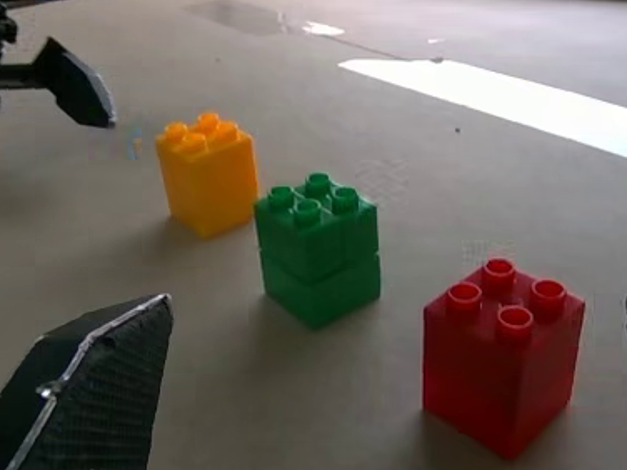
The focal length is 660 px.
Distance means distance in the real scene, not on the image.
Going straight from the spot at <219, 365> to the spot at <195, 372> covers 0.007 metres.
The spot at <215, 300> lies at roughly 0.233 metres from the camera.
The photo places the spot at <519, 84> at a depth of 0.391 metres.
